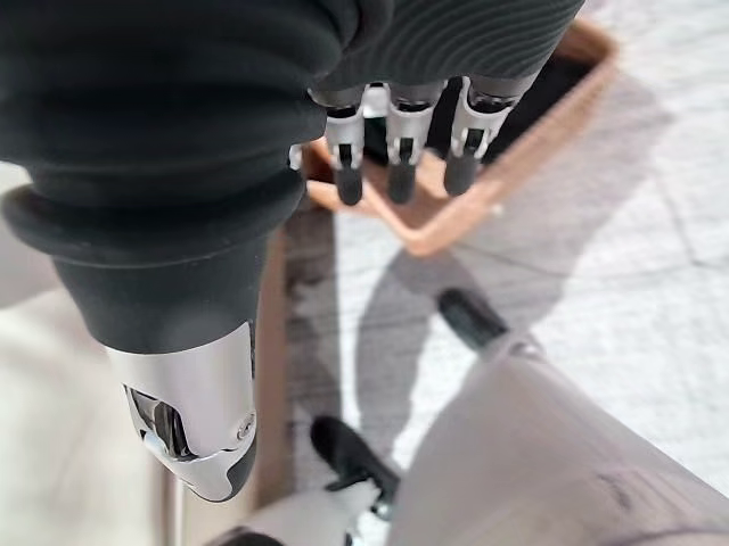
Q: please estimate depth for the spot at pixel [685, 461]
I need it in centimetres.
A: Approximately 48.7 centimetres.
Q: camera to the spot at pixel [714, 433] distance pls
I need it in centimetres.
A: Approximately 48.2 centimetres.
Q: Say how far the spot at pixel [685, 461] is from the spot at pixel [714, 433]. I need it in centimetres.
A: Approximately 5.4 centimetres.
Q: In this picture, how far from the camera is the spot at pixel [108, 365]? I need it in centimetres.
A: Approximately 37.1 centimetres.
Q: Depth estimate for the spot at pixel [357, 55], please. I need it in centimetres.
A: Approximately 8.1 centimetres.
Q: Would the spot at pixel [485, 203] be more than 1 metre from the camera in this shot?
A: Nope.
